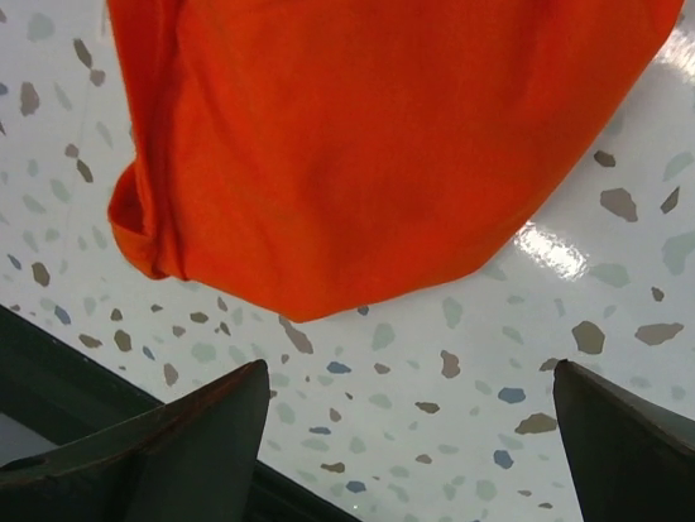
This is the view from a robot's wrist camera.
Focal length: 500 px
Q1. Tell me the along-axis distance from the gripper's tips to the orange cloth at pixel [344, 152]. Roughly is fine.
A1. 0.10 m

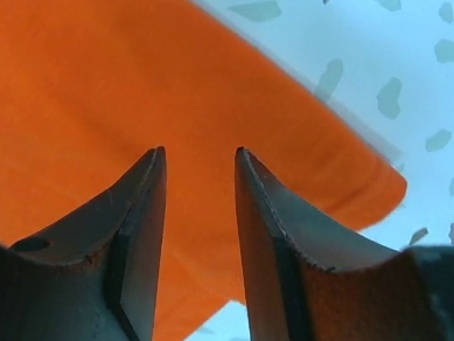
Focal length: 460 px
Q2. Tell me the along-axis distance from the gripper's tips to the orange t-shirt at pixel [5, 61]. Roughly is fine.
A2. 0.04 m

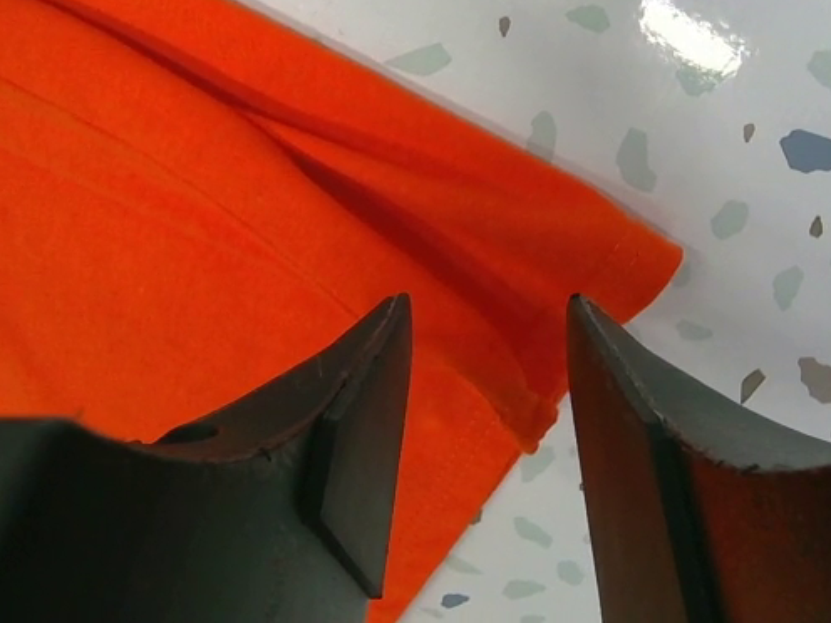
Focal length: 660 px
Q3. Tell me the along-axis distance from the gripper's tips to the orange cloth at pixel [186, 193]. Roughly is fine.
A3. 0.06 m

